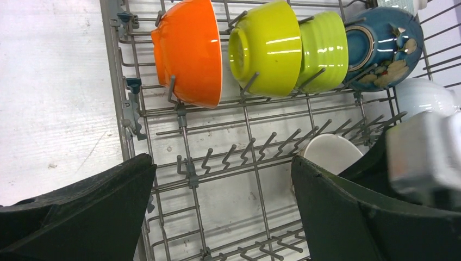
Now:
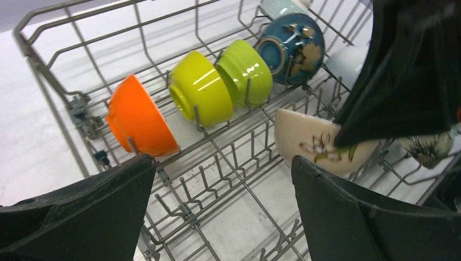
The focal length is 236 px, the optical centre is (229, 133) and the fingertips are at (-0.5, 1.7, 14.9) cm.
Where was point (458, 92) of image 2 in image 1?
out of view
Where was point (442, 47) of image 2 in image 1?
out of view
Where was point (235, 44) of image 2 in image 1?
[328, 16]
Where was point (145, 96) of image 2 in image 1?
[213, 34]
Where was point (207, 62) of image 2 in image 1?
[296, 25]
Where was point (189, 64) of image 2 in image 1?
[274, 18]
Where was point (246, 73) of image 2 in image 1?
[321, 51]
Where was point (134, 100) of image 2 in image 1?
[197, 33]
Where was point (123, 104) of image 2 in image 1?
[181, 28]
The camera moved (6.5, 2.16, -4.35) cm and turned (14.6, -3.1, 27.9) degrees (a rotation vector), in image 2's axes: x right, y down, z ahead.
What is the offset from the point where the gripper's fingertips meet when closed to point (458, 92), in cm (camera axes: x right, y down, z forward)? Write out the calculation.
Match in image 1: out of view, so can't triangulate
Depth by eye ~ 15.4 cm
Right of the camera ~ 15.1 cm
Down from the camera ~ -2.7 cm
From the fingertips = (right, down, depth) - fingertips = (15.1, -2.7, 15.4) - (-0.5, 1.7, 14.9) = (15.6, -4.4, 0.5) cm
Would the fingertips close on that exact spot? no
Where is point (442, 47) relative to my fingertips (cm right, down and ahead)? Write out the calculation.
Match in image 1: out of view, so can't triangulate
Depth by eye ~ 13.6 cm
Right of the camera ~ 12.5 cm
Down from the camera ~ -5.0 cm
From the fingertips = (right, down, depth) - fingertips = (12.5, -5.0, 13.6) - (-0.5, 1.7, 14.9) = (13.0, -6.7, -1.3) cm
Would the fingertips close on that exact spot? no
